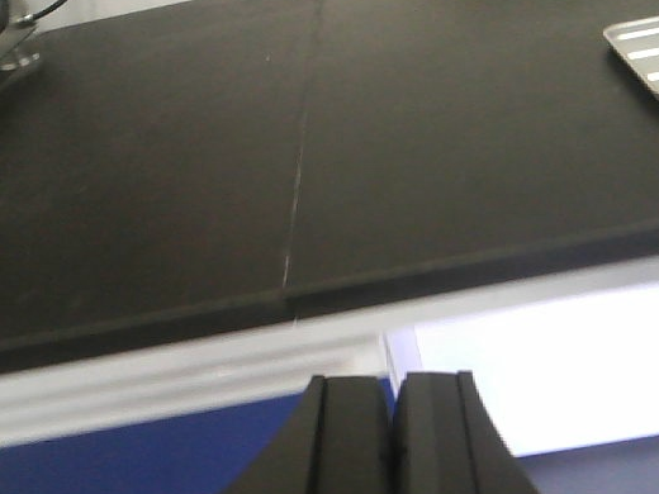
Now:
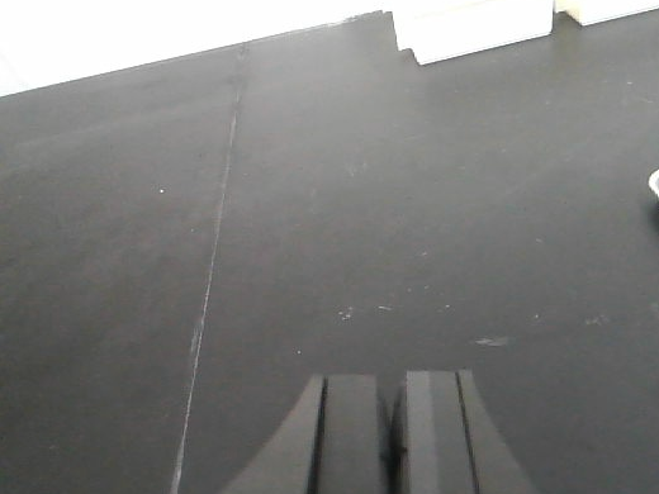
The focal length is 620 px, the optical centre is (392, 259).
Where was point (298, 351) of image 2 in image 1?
[366, 124]
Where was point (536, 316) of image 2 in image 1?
[516, 101]
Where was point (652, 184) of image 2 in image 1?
[605, 34]
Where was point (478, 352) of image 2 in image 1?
[477, 118]
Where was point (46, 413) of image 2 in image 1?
[212, 155]
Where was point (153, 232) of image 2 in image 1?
[265, 78]
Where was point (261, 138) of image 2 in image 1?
[337, 28]
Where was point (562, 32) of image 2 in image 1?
out of view
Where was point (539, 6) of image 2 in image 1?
out of view
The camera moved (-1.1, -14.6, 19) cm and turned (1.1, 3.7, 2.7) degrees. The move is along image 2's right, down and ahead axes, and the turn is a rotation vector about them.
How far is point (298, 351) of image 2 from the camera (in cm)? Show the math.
Same point in image 1: (366, 124)
Lens distortion: small
With the camera's turn undone = (366, 124) rotated by (-1.1, -3.7, -2.7) degrees = (320, 138)
Disparity in y = 138 - 351 = -213 px
Pixels from centre = 138 - 259 = -121 px
Depth = (focal length * move down - pixels from centre * move ahead) / disparity = (620 * (-14.6) - (-121) * 19) / (-213) = (-9052 - (-2299)) / (-213) = -6753 / (-213) = 31.7 cm
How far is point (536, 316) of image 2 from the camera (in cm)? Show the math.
Same point in image 1: (516, 101)
Lens distortion: small
With the camera's turn undone = (516, 101) rotated by (-1.1, -3.7, -2.7) degrees = (467, 111)
Disparity in y = 111 - 316 = -205 px
Pixels from centre = 111 - 259 = -148 px
Depth = (focal length * move down - pixels from centre * move ahead) / disparity = (620 * (-14.6) - (-148) * 19) / (-205) = (-9052 - (-2812)) / (-205) = -6240 / (-205) = 30.4 cm
